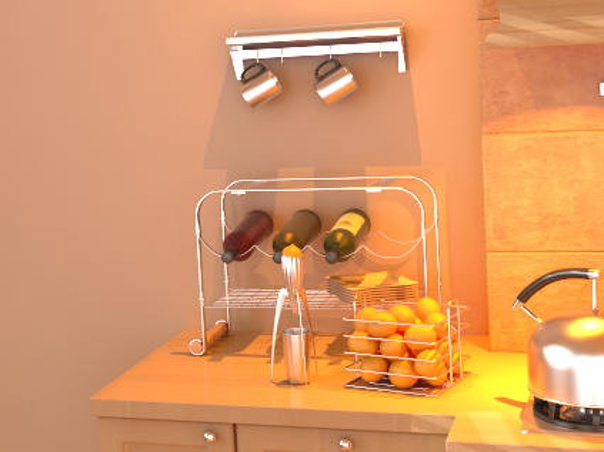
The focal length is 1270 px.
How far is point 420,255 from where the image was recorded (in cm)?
301

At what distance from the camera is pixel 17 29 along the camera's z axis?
10.3ft

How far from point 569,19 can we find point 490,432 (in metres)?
0.73

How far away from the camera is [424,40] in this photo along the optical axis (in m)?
2.93

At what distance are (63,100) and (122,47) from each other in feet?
0.69

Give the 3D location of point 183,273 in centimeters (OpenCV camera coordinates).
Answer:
(-29, 12, 315)

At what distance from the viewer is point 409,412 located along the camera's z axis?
7.96 ft

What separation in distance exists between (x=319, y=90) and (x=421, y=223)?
0.41 m

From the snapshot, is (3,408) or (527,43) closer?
(527,43)

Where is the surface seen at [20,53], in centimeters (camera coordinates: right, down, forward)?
(-72, -44, 316)

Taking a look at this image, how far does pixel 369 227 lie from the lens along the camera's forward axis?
117 inches

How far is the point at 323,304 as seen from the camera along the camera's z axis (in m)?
3.08

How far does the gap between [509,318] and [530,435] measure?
1.90 ft

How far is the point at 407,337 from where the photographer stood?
2553 millimetres

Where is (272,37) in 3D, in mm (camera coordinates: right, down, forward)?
(-69, -437, 2934)

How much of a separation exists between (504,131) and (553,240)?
0.25 m

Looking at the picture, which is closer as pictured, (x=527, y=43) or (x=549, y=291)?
(x=527, y=43)

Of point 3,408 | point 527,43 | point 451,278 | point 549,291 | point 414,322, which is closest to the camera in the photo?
point 527,43

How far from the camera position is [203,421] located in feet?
8.28

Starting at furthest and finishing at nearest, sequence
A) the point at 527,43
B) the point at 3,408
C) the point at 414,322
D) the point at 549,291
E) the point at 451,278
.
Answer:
1. the point at 3,408
2. the point at 451,278
3. the point at 549,291
4. the point at 414,322
5. the point at 527,43

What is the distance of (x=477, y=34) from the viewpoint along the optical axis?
2.75m

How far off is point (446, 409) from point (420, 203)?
0.48 meters

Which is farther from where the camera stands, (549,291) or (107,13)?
(107,13)
